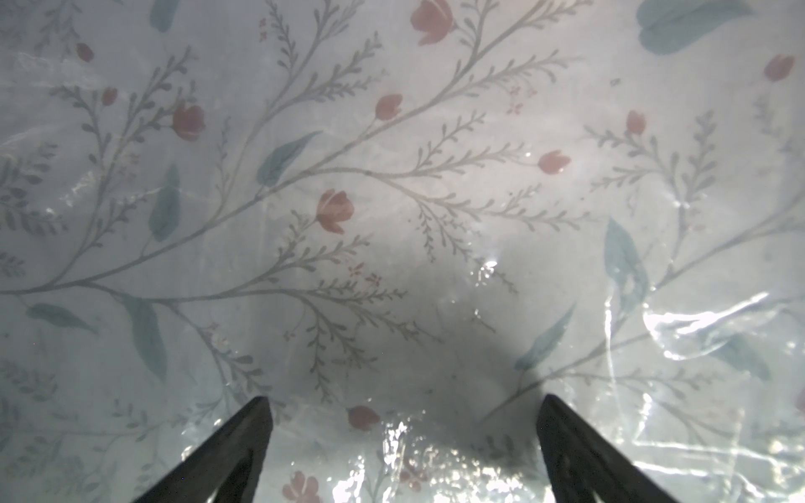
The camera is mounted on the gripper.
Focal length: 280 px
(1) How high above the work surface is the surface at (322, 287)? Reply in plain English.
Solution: The surface at (322, 287) is 0.0 cm above the work surface.
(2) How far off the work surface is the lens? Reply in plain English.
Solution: The lens's height over the work surface is 10.3 cm.
